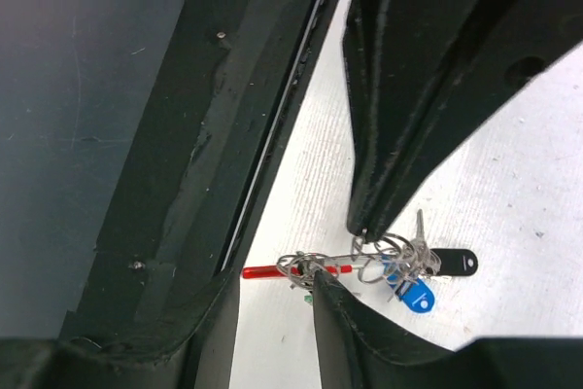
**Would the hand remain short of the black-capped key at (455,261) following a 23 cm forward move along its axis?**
no

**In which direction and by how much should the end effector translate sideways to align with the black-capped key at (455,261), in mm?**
right by 140

